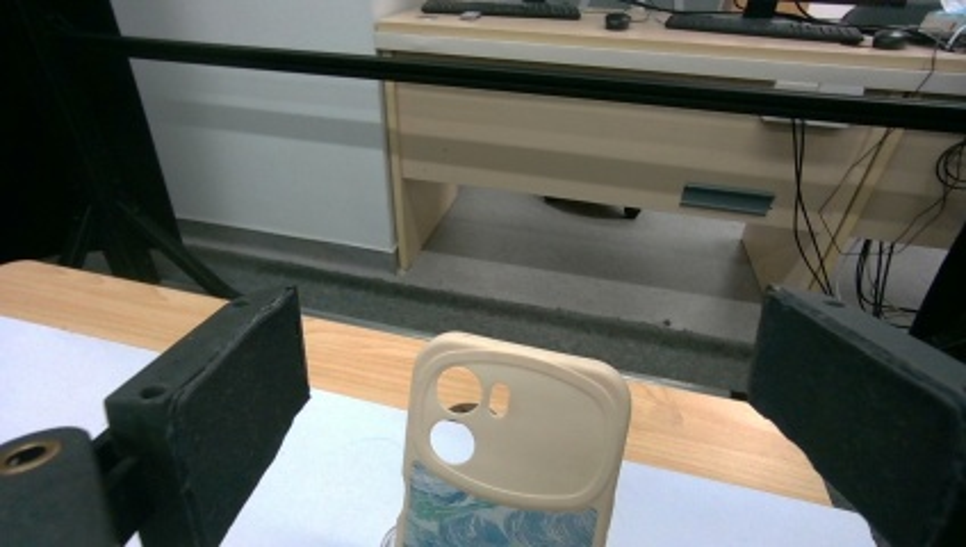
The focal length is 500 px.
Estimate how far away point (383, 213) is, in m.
1.52
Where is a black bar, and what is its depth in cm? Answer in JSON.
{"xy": [547, 78], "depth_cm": 89.3}
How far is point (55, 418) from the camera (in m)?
0.34
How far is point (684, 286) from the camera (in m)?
1.62
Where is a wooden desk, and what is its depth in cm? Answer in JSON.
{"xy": [639, 147], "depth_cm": 124.0}
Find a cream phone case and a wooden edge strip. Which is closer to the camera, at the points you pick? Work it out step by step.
Cream phone case: pixel (516, 450), depth ≈ 18.2 cm
Wooden edge strip: pixel (707, 429), depth ≈ 37.1 cm
Compare the depths: 18.2 < 37.1
Closer: cream phone case
